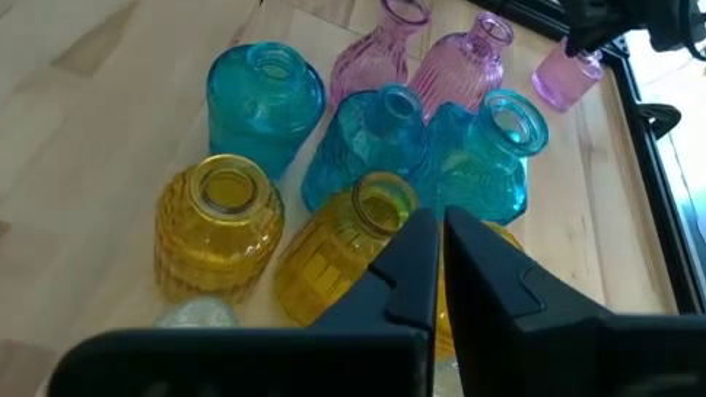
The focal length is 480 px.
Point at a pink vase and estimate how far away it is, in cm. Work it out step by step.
Pixel: (371, 66)
Opposite edges: (358, 41), (406, 76)
Apparent size = √((406 − 358)² + (76 − 41)²) = 59 px
Physical size ≈ 4.6 cm
Distance from the camera = focal length × physical size ÷ apparent size = 480 × 4.6 ÷ 59 = 37.4 cm
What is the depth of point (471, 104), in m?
0.352
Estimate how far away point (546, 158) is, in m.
0.545
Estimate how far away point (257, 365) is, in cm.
3.6
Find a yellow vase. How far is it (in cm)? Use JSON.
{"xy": [344, 235], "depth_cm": 23.0}
